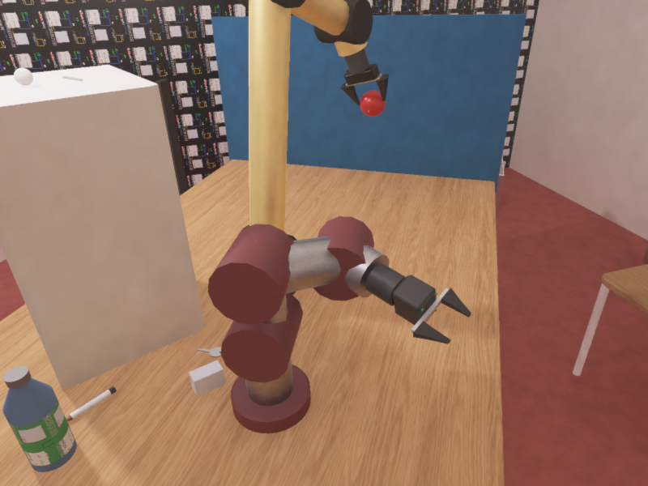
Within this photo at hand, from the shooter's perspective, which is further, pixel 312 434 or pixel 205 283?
pixel 205 283

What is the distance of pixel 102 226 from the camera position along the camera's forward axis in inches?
29.92

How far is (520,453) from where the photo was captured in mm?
1531

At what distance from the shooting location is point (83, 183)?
0.72m

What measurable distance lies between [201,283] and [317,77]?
0.92m

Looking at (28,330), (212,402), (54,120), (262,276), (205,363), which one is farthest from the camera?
(28,330)

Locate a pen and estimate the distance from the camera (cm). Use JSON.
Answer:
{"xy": [91, 403], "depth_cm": 79.0}

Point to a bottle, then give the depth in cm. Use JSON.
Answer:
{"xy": [37, 420], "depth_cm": 64.6}

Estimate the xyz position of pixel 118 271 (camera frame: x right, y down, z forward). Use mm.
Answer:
(-361, 51, 807)

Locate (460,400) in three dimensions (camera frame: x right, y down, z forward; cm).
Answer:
(23.4, 27.0, 78.9)

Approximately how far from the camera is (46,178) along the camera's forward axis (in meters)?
0.68

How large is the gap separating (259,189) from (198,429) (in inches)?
18.49

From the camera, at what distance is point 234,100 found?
1.79 m

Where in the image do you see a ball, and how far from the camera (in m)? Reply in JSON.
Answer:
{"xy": [23, 76], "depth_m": 0.738}

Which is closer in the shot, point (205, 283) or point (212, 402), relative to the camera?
point (212, 402)

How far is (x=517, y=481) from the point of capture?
56.88 inches

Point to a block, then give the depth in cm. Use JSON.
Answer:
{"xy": [207, 377], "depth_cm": 80.4}

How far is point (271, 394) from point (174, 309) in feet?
0.97

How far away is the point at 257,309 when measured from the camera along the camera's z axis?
627mm

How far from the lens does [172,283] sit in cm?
88.0

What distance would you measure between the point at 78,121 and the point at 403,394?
0.68m
